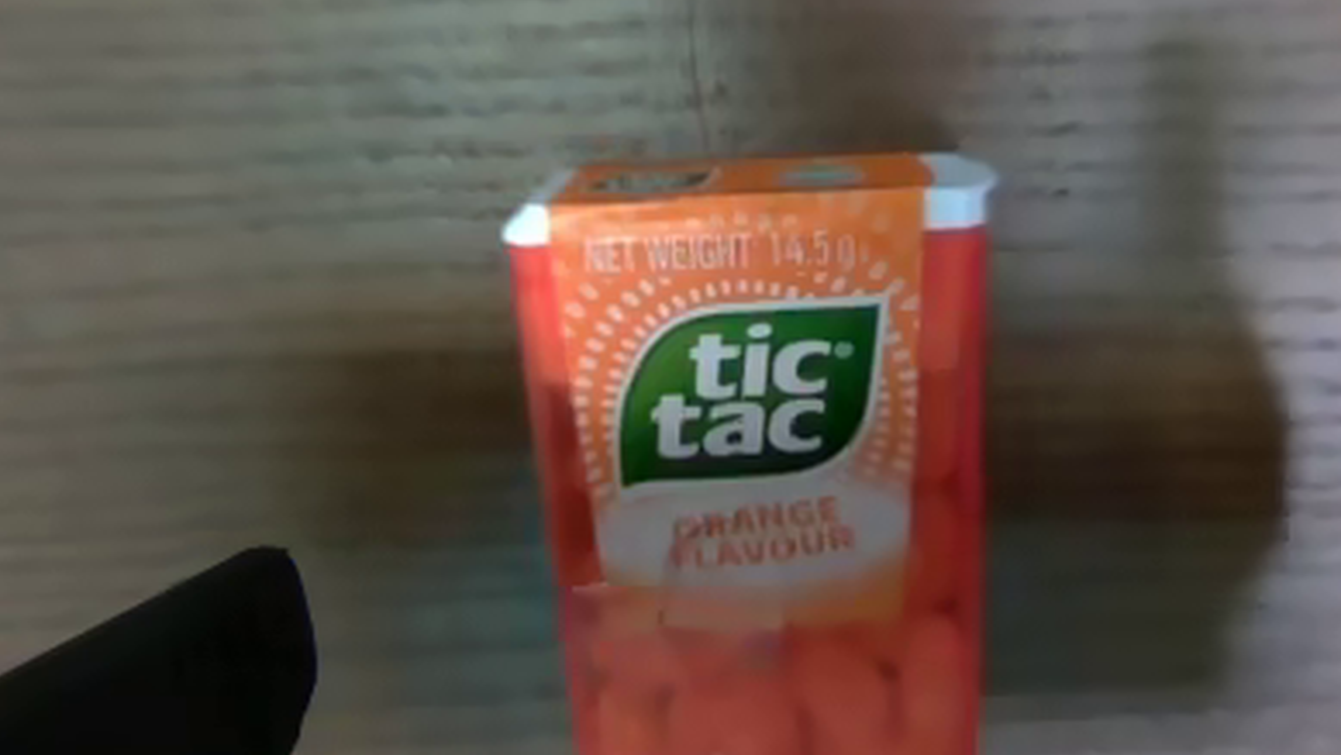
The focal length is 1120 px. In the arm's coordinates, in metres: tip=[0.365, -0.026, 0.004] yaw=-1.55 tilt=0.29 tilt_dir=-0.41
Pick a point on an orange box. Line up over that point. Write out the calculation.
Orange box: pixel (756, 453)
Going straight down, the gripper lands at: (826, 630)
Error right in the picture ≈ -0.006 m
Error up in the picture ≈ 0.018 m
Picture right, in the arm's axes = (cos(yaw), sin(yaw)) = (cos(-1.55), sin(-1.55)) = (0.021, -1.000)
Picture up, in the arm's axes = (-sin(yaw), cos(yaw)) = (1.000, 0.021)
Move = error right × picture right + error up × picture up = -0.006 × (0.021, -1.000) + 0.018 × (1.000, 0.021) = (0.018, 0.006) m
Goal = tip + move = (0.365, -0.026) + (0.018, 0.006) = (0.383, -0.020) m
Distance to move = √(0.018² + 0.006²) = 0.019 m
Already lined up (within 0.02 m)? 0.019 < 0.02, so yes
